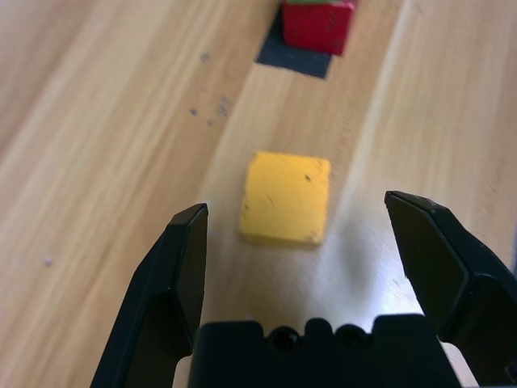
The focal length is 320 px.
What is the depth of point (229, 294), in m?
0.178
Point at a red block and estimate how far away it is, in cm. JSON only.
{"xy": [317, 27], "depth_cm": 19.8}
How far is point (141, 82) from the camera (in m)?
0.226
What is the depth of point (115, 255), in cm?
19.2
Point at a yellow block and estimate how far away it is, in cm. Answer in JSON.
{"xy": [287, 198], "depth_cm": 17.1}
